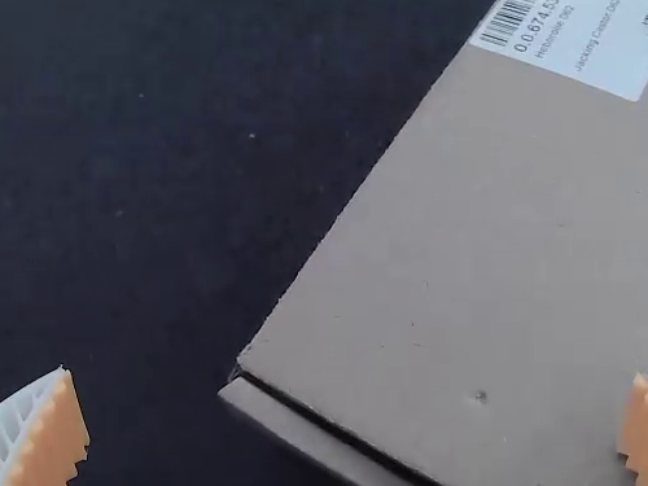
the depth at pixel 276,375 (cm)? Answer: approximately 14.3 cm
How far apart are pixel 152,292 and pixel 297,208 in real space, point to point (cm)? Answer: approximately 5.9 cm
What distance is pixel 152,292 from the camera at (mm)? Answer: approximately 244 mm
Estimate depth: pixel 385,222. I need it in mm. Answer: approximately 156 mm
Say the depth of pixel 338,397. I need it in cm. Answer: approximately 14.0 cm
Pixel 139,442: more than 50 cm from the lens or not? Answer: no
